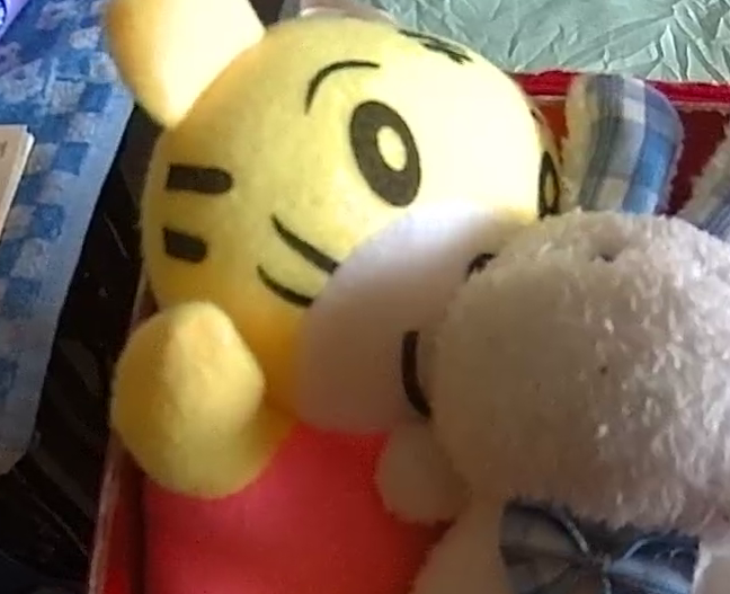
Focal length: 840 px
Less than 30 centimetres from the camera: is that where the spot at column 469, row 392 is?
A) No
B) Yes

B) Yes

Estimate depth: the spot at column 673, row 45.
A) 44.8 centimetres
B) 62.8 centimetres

A) 44.8 centimetres

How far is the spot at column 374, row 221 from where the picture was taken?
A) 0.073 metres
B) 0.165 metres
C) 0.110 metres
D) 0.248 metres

B) 0.165 metres

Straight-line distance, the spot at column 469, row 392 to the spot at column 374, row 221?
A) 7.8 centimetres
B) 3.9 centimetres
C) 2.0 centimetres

B) 3.9 centimetres

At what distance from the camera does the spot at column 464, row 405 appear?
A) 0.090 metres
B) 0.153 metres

B) 0.153 metres

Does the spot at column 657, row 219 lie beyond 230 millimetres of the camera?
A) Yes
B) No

B) No

